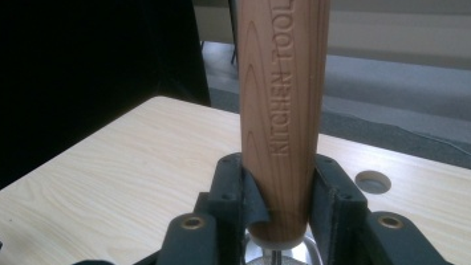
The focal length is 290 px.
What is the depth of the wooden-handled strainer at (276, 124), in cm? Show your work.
Physical size ≈ 2.3 cm
Edge pixels: (240, 124), (319, 124)
Size in the image = 319 - 240 = 79 px
Distance = focal length · physical size / size in the image = 290 · 2.3 / 79 = 8.4 cm
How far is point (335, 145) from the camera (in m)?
0.49
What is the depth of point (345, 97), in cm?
196.8
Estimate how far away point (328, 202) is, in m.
0.08
